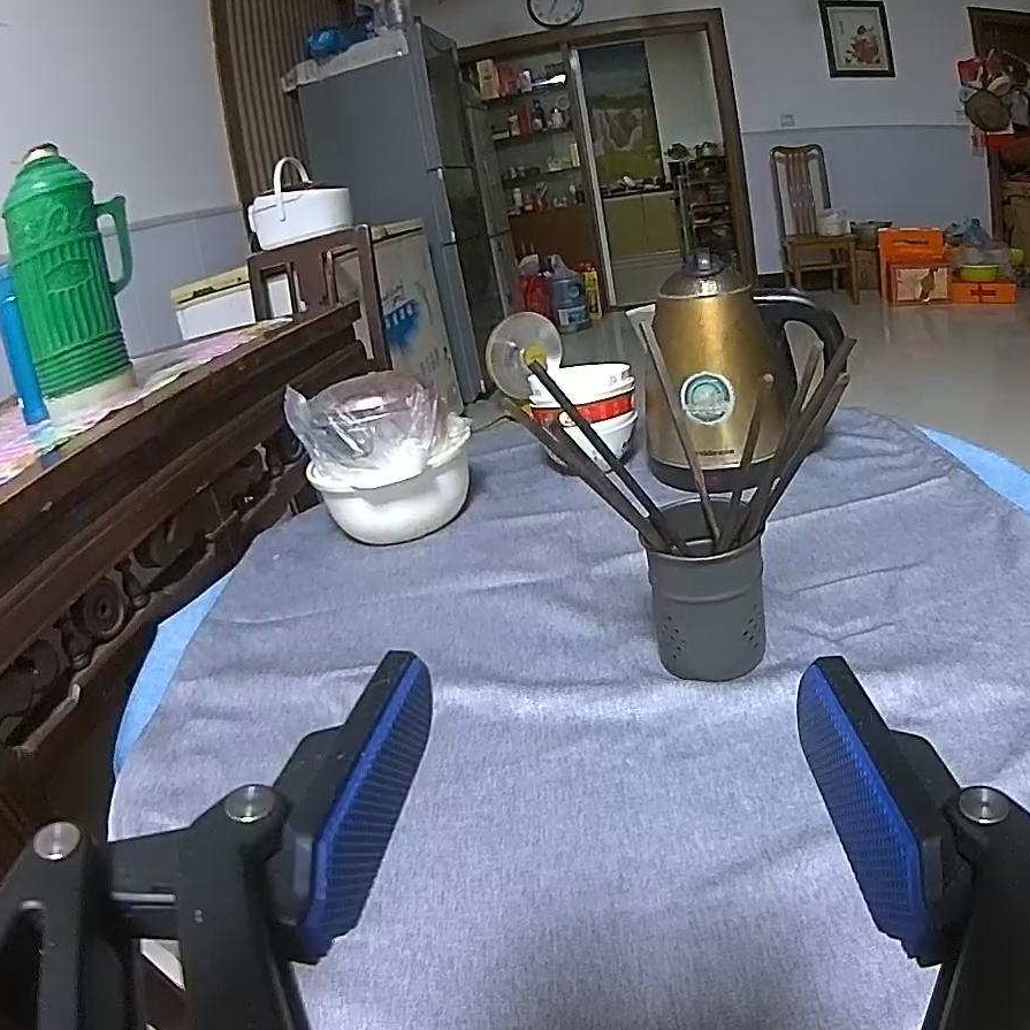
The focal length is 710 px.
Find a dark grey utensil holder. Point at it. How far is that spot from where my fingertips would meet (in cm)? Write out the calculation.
Where the fingertips would meet: at (611, 672), depth: about 12.9 cm
Dark grey utensil holder: at (707, 607), depth: about 42.4 cm
Forward = object depth - fingertip depth = 42.4 - 12.9 = 29.5 cm
Right of the fingertips: about 6.1 cm
Down from the fingertips: about 4.3 cm
Total distance = sqrt(forward^2 + right^2 + down^2) = sqrt(29.5^2 + 6.1^2 + 4.3^2) = 30.4 cm
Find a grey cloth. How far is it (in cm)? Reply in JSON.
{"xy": [595, 875], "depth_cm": 32.3}
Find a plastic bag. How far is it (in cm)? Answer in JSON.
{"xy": [368, 427], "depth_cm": 65.4}
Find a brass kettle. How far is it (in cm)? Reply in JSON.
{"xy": [716, 386], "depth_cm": 66.6}
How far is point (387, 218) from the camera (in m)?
2.887
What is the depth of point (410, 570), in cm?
64.8
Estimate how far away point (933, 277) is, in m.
3.904
